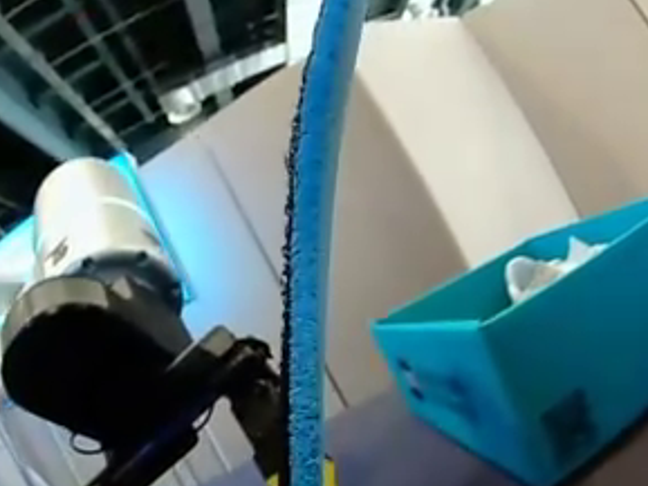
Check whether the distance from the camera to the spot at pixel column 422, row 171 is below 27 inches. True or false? False
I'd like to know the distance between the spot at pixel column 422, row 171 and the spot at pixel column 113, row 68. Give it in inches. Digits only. 189.5
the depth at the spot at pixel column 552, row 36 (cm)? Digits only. 187.2
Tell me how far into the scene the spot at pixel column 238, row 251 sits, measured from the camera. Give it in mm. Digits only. 1949
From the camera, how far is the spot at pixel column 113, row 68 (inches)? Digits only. 198.7
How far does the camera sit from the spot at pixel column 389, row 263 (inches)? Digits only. 69.2
